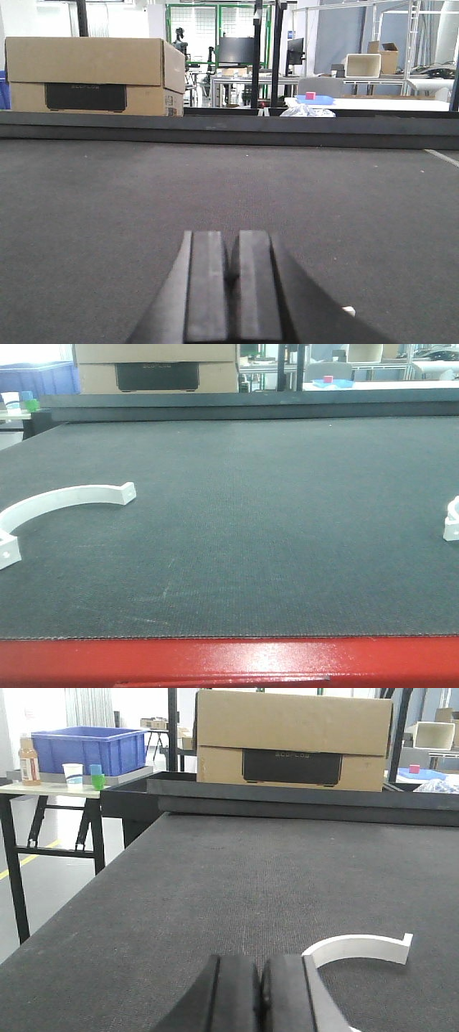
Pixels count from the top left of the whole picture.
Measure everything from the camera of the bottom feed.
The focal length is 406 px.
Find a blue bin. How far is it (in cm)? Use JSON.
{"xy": [85, 750], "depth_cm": 148.9}
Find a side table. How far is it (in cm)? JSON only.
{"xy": [40, 789], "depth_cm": 141.7}
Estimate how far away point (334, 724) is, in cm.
95.4
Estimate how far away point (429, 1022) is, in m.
0.334
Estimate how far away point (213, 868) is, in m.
0.657
